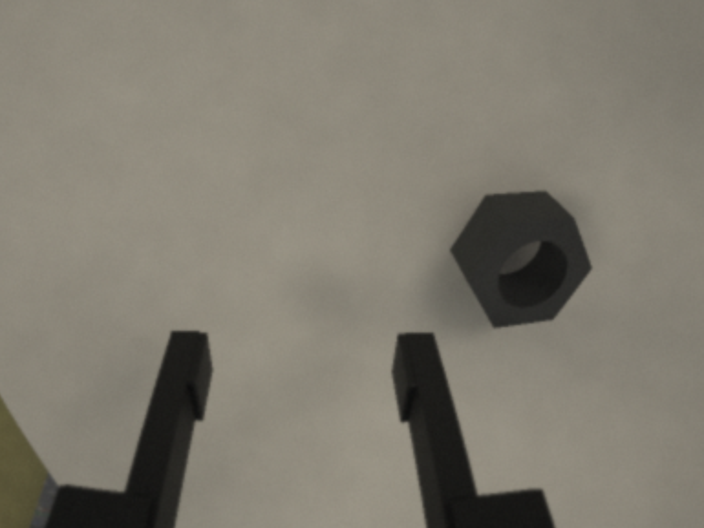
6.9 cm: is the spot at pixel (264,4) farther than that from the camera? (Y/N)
Y

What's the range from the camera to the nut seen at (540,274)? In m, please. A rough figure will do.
0.14 m

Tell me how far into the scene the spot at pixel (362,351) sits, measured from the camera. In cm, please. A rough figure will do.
16 cm

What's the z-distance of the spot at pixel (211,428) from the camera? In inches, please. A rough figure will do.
7 in

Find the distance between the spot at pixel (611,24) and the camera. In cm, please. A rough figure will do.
11 cm

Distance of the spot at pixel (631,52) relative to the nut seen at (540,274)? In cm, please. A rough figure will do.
7 cm

